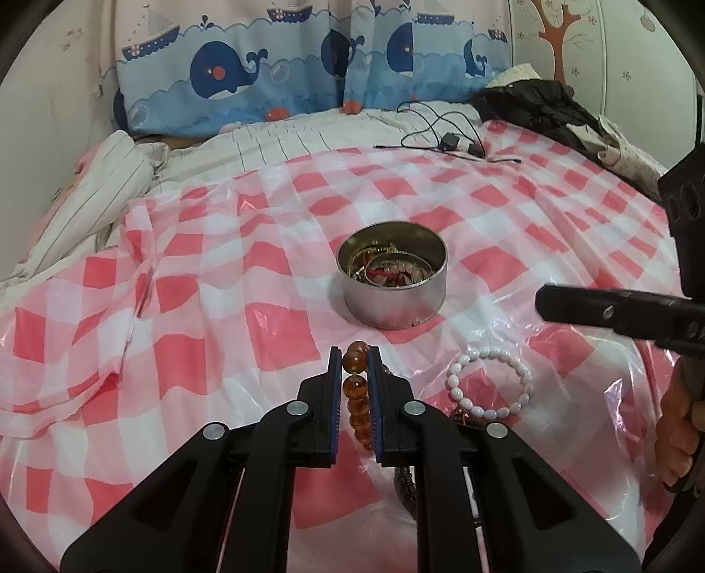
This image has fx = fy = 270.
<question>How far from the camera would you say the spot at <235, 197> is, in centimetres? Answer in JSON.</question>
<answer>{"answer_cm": 44}</answer>
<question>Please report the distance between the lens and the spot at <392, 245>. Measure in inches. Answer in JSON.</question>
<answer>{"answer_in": 11}</answer>
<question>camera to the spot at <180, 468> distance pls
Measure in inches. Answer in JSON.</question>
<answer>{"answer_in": 2}</answer>
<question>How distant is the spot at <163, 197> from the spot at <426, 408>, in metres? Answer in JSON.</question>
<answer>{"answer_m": 0.56}</answer>
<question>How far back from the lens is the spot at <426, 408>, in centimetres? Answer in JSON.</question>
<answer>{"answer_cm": 8}</answer>
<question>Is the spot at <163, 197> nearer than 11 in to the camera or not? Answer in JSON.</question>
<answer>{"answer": false}</answer>
